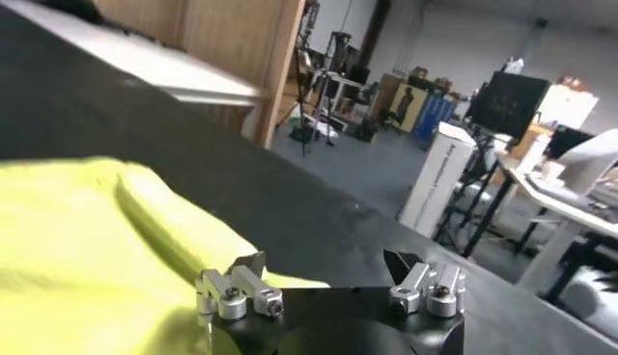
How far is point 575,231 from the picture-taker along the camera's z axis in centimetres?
109.6

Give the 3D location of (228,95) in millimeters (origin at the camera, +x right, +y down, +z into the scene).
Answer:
(-277, -292, 1062)

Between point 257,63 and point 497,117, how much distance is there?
4.695ft

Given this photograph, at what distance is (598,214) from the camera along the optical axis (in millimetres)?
1089

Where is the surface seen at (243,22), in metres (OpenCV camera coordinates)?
(-0.313, -0.746, 1.469)

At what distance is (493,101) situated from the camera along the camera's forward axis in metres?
1.906

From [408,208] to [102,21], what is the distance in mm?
1441

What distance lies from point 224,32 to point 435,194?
3.984 feet

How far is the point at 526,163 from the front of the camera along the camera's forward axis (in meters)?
1.540

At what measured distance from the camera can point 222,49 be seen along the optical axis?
5.029ft

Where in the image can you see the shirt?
[88, 241]

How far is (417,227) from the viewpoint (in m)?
1.105

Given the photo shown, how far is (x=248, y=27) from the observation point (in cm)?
146.4

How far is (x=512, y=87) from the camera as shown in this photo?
5.994 feet
